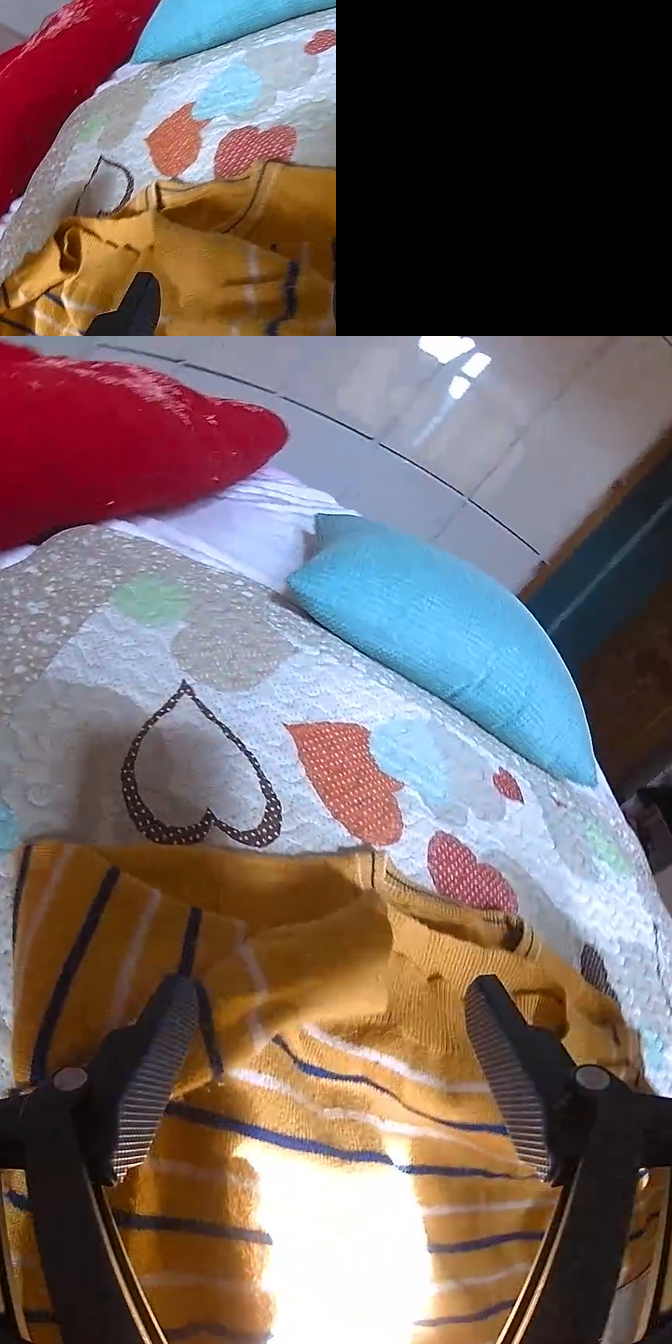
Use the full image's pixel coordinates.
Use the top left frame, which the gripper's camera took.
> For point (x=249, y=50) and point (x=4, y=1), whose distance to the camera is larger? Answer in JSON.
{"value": "point (x=4, y=1)"}
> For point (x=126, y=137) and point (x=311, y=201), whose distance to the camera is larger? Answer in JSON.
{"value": "point (x=126, y=137)"}
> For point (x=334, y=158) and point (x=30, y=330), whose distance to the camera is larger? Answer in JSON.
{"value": "point (x=30, y=330)"}
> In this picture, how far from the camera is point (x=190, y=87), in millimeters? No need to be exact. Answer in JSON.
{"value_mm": 477}
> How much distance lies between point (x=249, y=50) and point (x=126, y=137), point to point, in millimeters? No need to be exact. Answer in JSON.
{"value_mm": 200}
